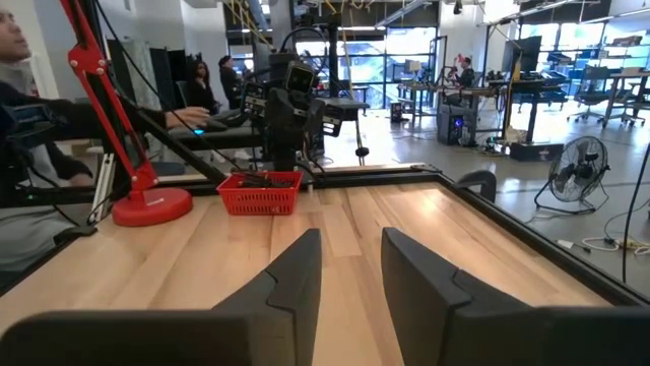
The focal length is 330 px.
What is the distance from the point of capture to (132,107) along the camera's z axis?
66.3cm

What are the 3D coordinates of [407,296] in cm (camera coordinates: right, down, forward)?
(2.1, 2.8, 8.1)

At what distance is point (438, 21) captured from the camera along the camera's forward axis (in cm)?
509.2

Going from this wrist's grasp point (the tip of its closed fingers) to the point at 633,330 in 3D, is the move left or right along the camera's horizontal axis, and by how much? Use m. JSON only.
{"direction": "right", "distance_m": 0.023}

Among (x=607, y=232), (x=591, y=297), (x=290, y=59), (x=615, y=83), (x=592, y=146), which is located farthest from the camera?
(x=615, y=83)

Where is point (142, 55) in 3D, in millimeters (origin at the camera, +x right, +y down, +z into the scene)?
(-2624, -1894, 4780)

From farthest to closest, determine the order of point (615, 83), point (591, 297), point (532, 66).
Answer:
1. point (615, 83)
2. point (532, 66)
3. point (591, 297)

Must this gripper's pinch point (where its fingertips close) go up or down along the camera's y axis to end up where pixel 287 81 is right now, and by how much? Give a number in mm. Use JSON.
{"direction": "up", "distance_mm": 203}

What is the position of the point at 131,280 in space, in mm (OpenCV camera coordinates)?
(-252, 126, 433)

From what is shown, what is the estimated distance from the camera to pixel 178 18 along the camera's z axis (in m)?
4.849

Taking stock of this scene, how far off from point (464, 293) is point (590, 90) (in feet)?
20.509

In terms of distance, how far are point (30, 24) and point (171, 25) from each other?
1622 mm

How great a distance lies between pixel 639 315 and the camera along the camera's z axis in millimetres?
37

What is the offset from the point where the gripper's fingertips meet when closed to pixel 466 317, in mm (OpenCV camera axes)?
(15, 5, -52)

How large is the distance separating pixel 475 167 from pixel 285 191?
375.5 cm

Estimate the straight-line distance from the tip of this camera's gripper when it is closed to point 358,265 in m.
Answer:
0.359

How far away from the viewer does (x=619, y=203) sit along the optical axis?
2.749m

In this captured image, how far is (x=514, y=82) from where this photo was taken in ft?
13.332

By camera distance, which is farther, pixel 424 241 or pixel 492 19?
pixel 492 19

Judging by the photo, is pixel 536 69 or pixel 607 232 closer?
pixel 607 232

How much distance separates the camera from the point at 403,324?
0.278 ft

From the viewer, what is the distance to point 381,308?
0.367 m

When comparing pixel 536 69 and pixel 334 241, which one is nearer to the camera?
pixel 334 241

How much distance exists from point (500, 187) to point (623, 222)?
0.975 meters

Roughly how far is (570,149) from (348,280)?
3.068 metres

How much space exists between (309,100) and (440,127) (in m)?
5.039

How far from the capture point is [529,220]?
252.6 centimetres
